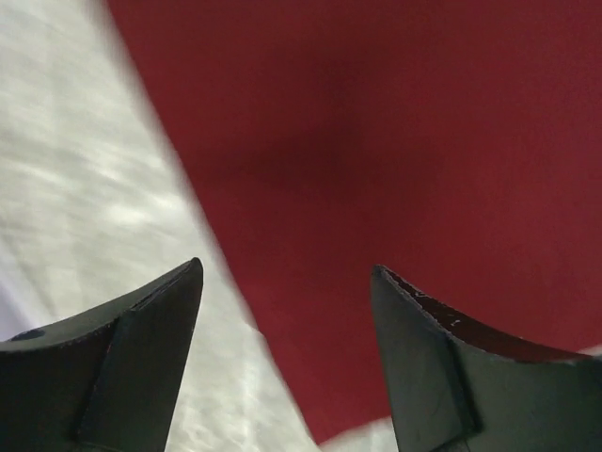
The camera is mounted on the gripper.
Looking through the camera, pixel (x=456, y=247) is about nine inches away.
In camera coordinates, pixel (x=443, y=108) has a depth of eight inches.
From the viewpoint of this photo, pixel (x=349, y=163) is eight inches away.
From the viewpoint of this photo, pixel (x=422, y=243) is nine inches away.
